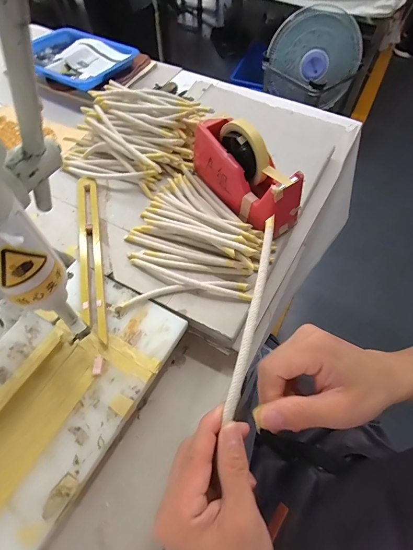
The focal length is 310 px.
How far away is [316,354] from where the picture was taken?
0.796 feet

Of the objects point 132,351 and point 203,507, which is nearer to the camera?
point 203,507

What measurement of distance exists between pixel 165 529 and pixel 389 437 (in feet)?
1.655

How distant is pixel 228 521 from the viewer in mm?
206

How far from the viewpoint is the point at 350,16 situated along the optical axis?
131.5cm

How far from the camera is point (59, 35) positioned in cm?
85.9

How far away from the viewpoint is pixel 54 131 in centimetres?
70.7

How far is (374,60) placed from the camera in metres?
1.609

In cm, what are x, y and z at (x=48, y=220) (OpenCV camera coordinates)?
(-25.9, -9.0, 51.5)

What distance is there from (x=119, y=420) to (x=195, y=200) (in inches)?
13.11

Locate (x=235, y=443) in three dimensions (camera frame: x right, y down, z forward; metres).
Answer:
(0.022, 0.128, 0.237)

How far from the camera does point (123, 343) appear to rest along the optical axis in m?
0.406

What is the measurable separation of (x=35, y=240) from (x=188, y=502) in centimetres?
22.1

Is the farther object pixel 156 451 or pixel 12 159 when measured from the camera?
pixel 156 451

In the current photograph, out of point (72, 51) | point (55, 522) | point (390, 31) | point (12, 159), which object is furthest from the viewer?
point (390, 31)

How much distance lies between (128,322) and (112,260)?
0.106 m

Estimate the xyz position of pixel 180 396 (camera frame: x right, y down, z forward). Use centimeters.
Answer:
(-3.6, 17.0, 43.8)

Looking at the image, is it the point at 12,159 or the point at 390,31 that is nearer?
the point at 12,159

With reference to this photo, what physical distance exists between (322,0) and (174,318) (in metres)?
1.670

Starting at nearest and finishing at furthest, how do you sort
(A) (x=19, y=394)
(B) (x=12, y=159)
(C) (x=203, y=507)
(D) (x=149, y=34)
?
1. (C) (x=203, y=507)
2. (B) (x=12, y=159)
3. (A) (x=19, y=394)
4. (D) (x=149, y=34)

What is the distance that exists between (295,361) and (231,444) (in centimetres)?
8.0

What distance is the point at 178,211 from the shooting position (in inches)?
19.19

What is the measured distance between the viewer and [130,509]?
0.368m
